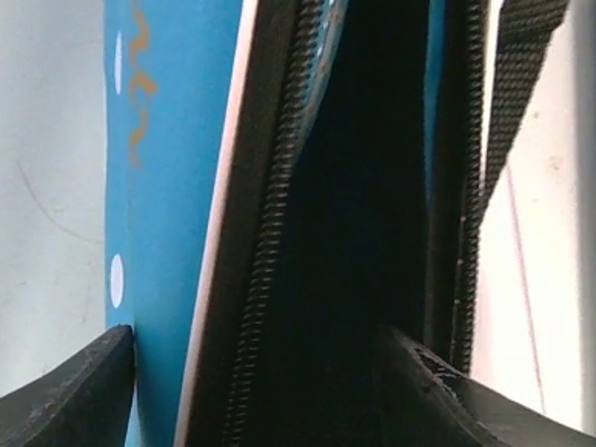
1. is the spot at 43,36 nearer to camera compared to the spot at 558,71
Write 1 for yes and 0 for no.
1
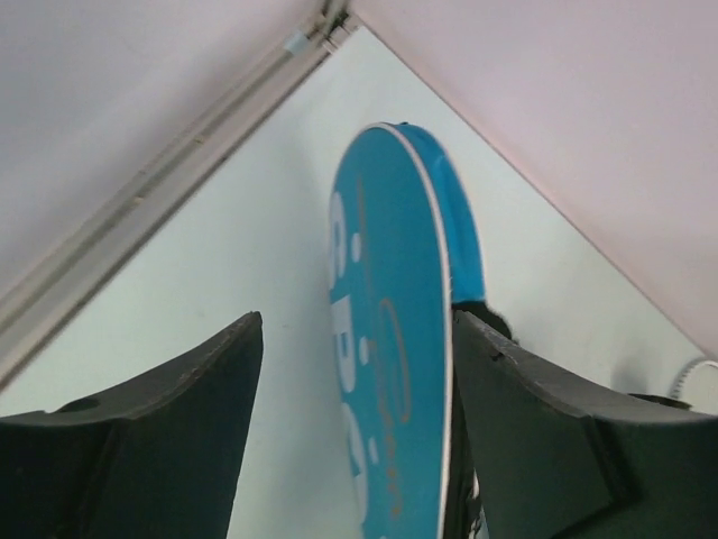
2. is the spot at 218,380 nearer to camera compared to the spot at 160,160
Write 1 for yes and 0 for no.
1
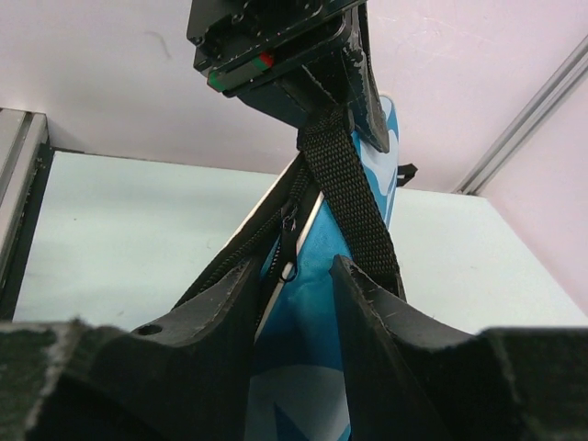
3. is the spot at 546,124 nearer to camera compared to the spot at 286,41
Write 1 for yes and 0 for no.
0
